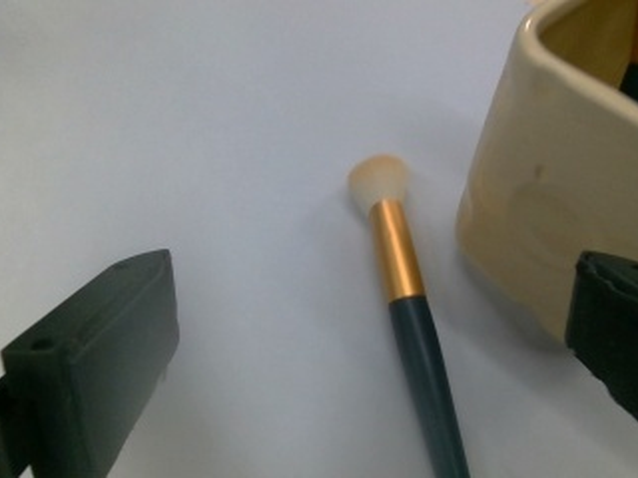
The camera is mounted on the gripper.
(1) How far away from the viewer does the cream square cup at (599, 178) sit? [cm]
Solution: 11.2 centimeters
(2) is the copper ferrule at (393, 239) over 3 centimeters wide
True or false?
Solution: false
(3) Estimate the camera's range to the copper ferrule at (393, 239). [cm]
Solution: 18.9 centimeters
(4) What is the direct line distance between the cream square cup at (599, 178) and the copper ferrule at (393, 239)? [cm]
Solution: 9.0 centimeters
